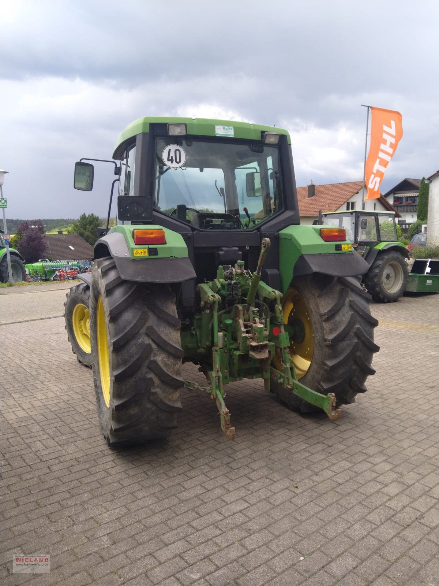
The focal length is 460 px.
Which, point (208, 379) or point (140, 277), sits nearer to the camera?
point (140, 277)

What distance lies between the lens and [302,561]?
7.68 ft

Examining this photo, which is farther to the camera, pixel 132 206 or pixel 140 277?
pixel 132 206

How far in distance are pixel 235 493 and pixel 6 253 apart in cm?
1722

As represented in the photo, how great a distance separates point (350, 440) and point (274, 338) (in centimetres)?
102

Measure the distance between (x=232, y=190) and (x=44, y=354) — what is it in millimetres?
3998

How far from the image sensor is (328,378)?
382 centimetres

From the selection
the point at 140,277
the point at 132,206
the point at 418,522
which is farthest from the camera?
the point at 132,206

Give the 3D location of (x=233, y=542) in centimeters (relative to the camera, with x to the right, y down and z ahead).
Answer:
(8, 135, 248)

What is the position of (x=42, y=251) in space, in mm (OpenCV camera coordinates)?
(-13621, -3191, 35344)

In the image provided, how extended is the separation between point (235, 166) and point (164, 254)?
141 cm

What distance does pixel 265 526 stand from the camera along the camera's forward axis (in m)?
2.63

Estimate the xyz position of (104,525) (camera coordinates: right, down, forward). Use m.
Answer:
(-0.66, 1.33, 2.64)

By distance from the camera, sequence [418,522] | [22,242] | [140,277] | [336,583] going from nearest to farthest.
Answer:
1. [336,583]
2. [418,522]
3. [140,277]
4. [22,242]

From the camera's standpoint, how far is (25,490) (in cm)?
302

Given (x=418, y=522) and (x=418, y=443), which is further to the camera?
(x=418, y=443)

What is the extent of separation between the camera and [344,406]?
4.45 meters

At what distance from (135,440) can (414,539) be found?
1.92 metres

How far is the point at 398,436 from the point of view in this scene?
12.4ft

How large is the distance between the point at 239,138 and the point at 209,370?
209cm

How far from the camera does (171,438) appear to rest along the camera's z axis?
3.75 m

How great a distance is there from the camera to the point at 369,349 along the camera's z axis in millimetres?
3895

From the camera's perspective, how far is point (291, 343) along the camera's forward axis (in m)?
4.46
